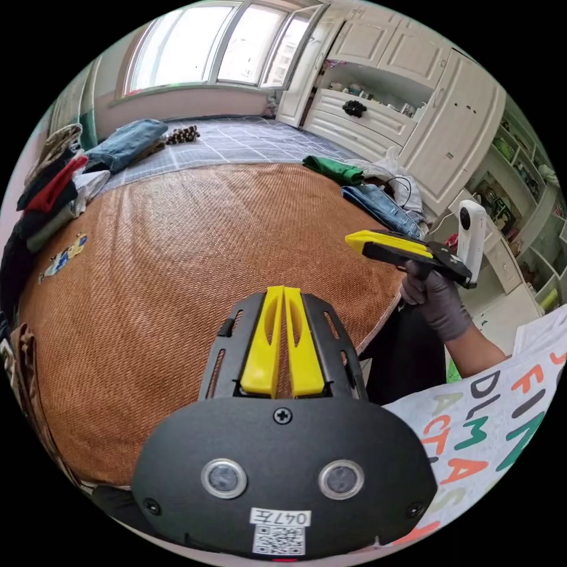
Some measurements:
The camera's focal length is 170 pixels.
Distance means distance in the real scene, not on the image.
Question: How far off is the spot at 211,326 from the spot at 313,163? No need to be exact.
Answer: approximately 143 cm

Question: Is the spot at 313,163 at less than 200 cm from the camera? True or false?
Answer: true

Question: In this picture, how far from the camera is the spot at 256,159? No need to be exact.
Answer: approximately 100 cm

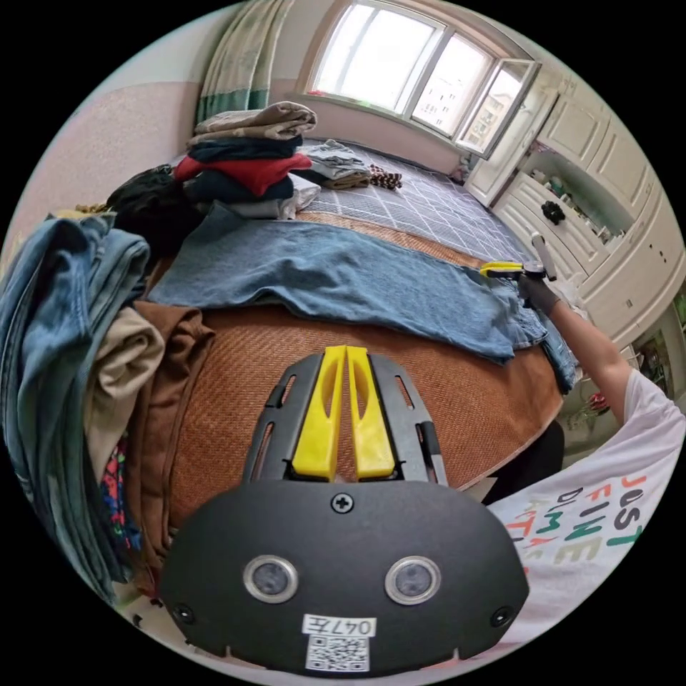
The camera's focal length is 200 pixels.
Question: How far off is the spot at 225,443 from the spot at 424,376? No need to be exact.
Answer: approximately 55 cm

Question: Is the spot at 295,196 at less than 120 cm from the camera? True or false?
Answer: true

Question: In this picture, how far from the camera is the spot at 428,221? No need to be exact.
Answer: approximately 128 cm

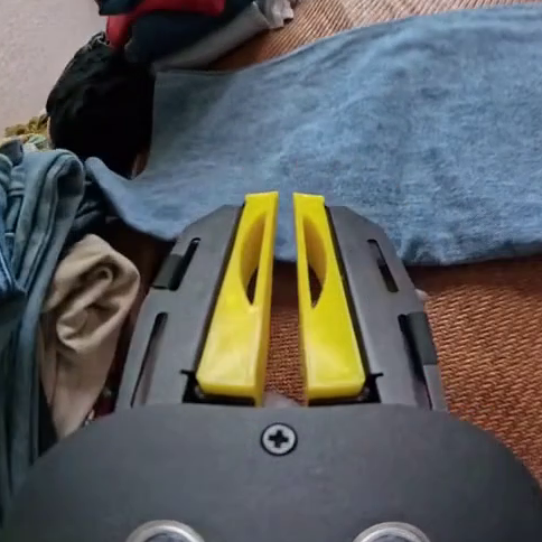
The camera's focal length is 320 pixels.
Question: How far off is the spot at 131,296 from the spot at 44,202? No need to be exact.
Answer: approximately 18 cm

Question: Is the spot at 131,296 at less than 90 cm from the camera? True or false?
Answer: true

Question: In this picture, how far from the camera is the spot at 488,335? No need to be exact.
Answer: approximately 31 cm

